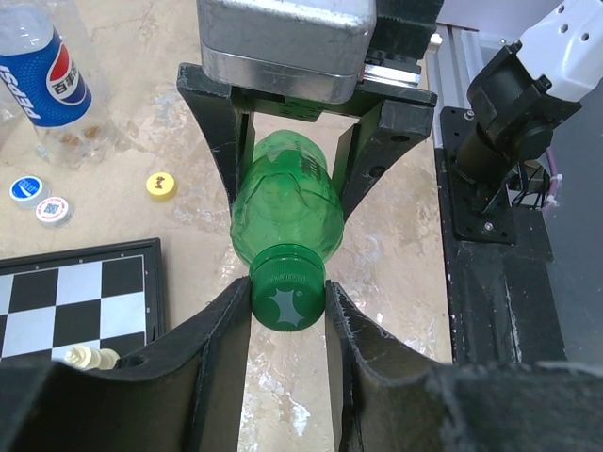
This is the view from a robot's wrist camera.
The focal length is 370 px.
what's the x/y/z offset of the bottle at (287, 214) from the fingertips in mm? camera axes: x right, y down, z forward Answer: (-1, -31, 21)
